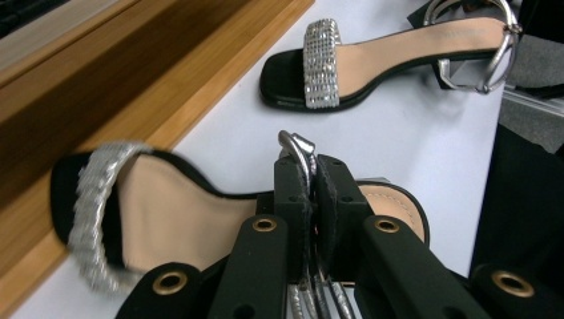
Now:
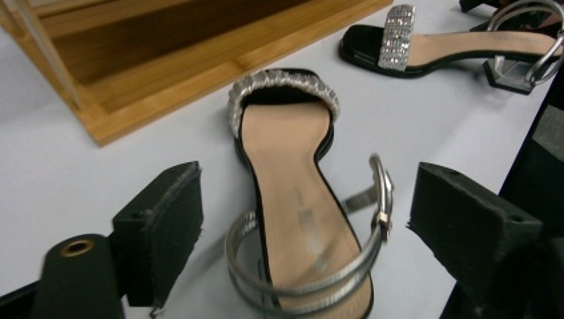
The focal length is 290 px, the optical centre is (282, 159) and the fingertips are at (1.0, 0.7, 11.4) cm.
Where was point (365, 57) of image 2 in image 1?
[290, 102]
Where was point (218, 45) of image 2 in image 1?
[114, 135]
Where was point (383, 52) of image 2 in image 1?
[308, 92]
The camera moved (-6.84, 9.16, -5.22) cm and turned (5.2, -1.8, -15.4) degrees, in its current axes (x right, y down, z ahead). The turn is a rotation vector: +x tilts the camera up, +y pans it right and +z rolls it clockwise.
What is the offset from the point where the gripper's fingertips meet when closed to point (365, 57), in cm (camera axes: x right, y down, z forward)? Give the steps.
In image 1: (290, 102)
Lens distortion: small
With the camera's turn undone = (290, 102) rotated by (-5.2, 1.8, 15.4) degrees = (310, 134)
Parallax in y = 134 − 57 = 77 px
Pixels from centre = 134 − 159 = -25 px
Depth = (focal length × move down − pixels from centre × move ahead) ÷ parallax = (290 × 9.16 − (-25) × (-5.22)) ÷ 77 = (2656.4 − 130.5) ÷ 77 = 2525.9 ÷ 77 = 32.8 cm
Right of the camera ≈ 9.5 cm
Down from the camera ≈ -11.7 cm
Offset = (right, down, depth) − fingertips = (9.5, -11.7, 32.8) − (1.0, 0.7, 11.4) = (8.5, -12.4, 21.4) cm
Would the fingertips close on that exact spot? no
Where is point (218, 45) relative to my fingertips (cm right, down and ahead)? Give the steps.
In image 1: (114, 135)
Lens distortion: small
With the camera's turn undone = (114, 135) rotated by (-5.2, 1.8, 15.4) degrees = (136, 120)
Parallax in x = 136 − 218 = -82 px
Pixels from centre = 136 − 282 = -146 px
Depth = (focal length × move right − pixels from centre × move ahead) ÷ parallax = (290 × (-6.84) − (-146) × (-5.22)) ÷ (-82) = (-1983.6 − 762.12) ÷ (-82) = -2745.72 ÷ (-82) = 33.5 cm
Right of the camera = (x − centre x) × depth ÷ focal length = (218 − 282) × 33.5 ÷ 290 = -7.4 cm
Down from the camera = (y − centre y) × depth ÷ focal length = (45 − 159) × 33.5 ÷ 290 = -13.2 cm
Offset = (right, down, depth) − fingertips = (-7.4, -13.2, 33.5) − (1.0, 0.7, 11.4) = (-8.4, -13.9, 22.1) cm
Would the fingertips close on that exact spot? no
